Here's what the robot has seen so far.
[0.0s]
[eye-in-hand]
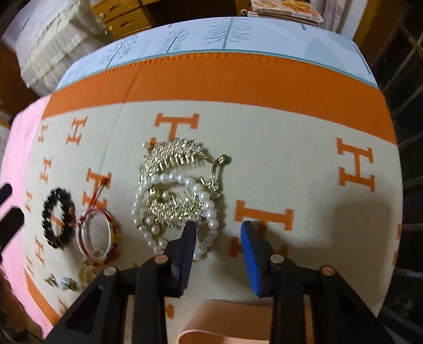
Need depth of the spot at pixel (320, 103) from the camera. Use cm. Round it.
14

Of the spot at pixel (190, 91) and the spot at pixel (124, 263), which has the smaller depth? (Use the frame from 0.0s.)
spot at pixel (124, 263)

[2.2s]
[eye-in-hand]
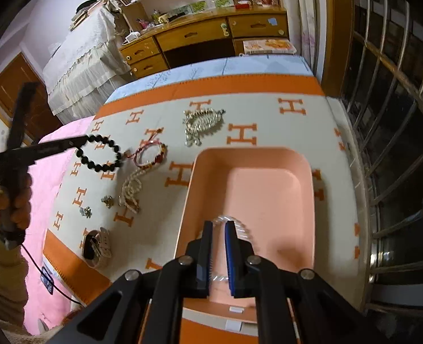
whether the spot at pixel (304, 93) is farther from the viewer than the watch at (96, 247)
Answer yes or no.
Yes.

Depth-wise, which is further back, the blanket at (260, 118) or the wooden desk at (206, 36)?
wooden desk

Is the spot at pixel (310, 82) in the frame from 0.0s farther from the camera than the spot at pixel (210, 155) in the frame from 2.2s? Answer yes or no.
No.

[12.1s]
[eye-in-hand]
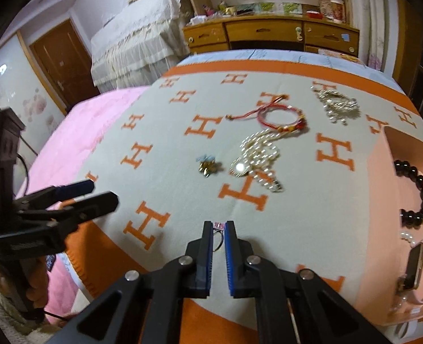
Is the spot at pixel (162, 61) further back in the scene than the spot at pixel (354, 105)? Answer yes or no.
Yes.

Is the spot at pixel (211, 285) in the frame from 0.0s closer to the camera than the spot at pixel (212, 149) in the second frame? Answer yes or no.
Yes.

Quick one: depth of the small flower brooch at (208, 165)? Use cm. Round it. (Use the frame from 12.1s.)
18

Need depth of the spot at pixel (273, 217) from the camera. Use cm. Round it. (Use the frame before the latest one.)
18

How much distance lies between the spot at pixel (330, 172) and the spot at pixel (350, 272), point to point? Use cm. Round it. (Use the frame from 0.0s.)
9

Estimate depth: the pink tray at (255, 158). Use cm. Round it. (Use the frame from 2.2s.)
20

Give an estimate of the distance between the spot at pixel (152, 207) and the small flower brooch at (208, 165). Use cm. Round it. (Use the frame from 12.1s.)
8

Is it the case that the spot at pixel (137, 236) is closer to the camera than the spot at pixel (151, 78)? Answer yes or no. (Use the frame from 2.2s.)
Yes.

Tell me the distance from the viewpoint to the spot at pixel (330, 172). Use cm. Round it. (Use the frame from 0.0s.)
12

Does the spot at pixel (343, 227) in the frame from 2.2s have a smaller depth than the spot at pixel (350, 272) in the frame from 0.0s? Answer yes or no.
No.

